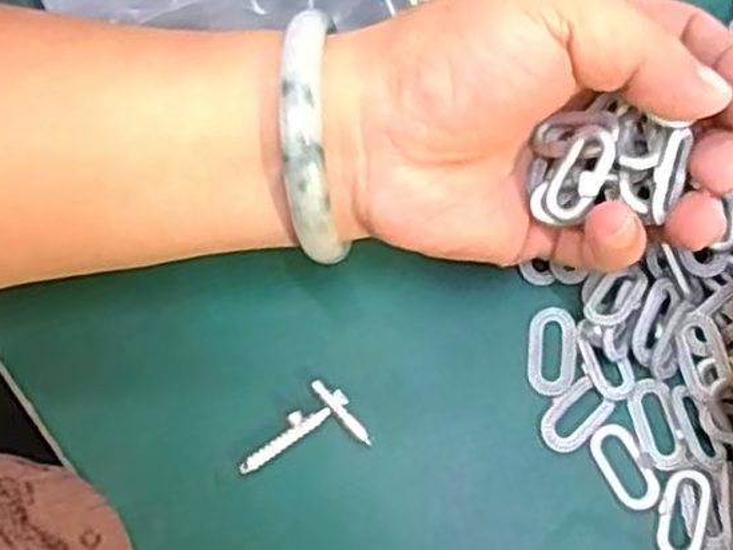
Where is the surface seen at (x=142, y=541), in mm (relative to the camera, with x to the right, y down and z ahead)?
(-66, 79, 270)

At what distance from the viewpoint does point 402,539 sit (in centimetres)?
26.6

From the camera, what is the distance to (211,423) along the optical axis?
0.278 m

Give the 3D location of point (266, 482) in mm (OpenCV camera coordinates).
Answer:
(-30, 62, 272)

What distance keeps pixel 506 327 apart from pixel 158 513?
0.391 feet

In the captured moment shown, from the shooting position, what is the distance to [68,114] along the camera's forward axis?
0.232 m

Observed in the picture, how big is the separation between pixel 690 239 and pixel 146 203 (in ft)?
0.467

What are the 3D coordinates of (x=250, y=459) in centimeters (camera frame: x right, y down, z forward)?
(-3.5, 5.5, 27.2)

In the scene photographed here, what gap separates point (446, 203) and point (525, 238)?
0.033 m

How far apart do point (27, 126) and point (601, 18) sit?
14.4 cm

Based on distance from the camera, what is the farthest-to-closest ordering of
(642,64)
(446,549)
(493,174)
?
(446,549)
(493,174)
(642,64)

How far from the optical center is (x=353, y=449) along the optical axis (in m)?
0.273

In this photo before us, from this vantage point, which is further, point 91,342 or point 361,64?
point 91,342

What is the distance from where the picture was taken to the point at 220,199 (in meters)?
0.238

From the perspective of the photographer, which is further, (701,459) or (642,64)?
(701,459)

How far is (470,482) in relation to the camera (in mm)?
269

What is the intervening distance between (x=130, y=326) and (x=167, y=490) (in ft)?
0.172

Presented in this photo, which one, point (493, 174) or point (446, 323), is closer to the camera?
point (493, 174)

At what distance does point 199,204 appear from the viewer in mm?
239

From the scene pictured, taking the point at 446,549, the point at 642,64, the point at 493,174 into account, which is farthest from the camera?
the point at 446,549

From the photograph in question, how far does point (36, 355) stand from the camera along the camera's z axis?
0.286 metres

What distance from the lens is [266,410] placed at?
277mm

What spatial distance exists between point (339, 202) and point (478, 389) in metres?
0.078
